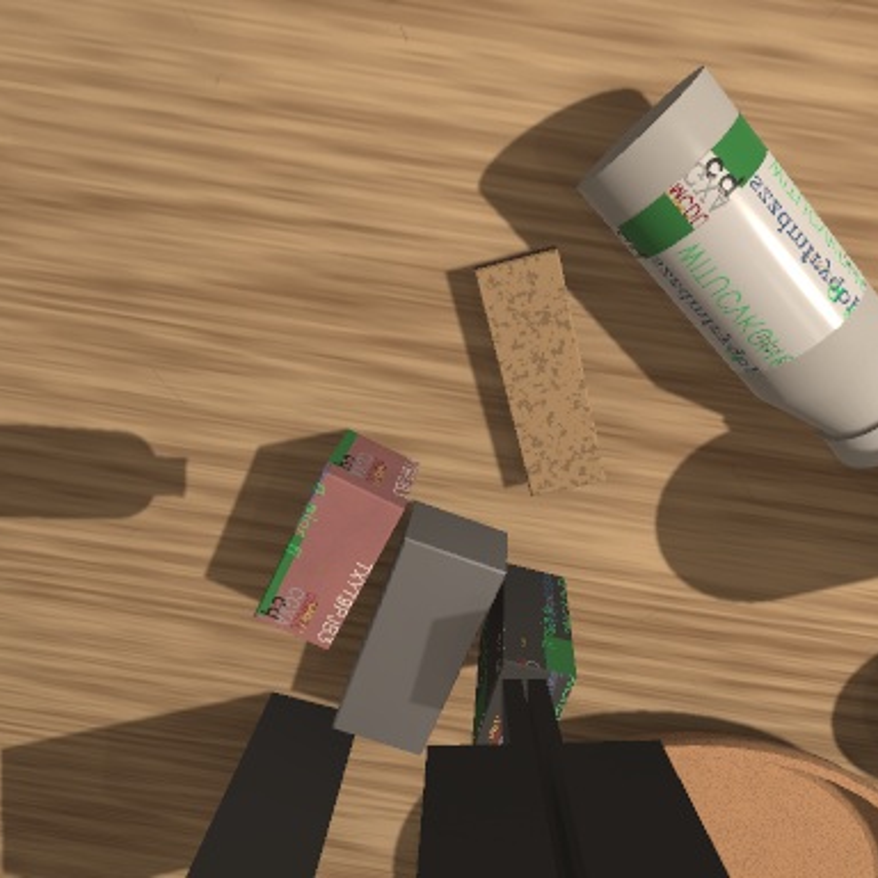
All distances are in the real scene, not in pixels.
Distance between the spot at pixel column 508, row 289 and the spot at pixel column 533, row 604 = 116 mm
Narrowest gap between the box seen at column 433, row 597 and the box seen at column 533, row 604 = 4 mm
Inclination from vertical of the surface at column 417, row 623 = 90 deg
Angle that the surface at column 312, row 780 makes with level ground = 90 deg
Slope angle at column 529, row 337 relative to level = 0 deg
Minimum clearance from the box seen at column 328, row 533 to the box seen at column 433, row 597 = 6 mm
